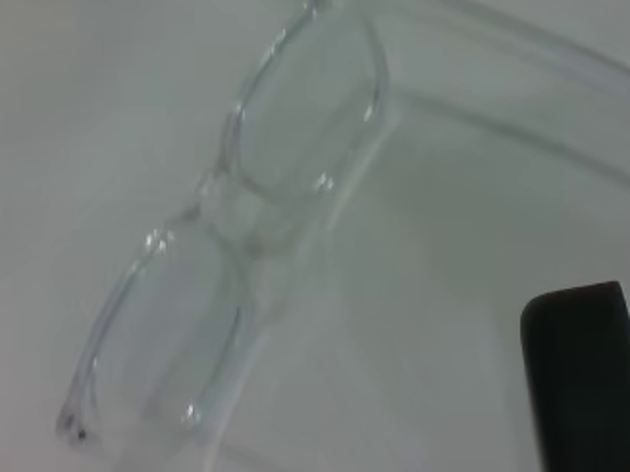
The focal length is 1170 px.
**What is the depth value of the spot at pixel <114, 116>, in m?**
0.390 metres

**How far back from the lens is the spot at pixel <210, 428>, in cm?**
32.6 centimetres

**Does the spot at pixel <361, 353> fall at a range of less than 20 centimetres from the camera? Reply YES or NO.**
NO

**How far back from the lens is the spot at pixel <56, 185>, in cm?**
38.8 centimetres

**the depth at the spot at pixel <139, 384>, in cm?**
34.1 centimetres

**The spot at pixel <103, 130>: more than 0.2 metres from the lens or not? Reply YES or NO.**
YES

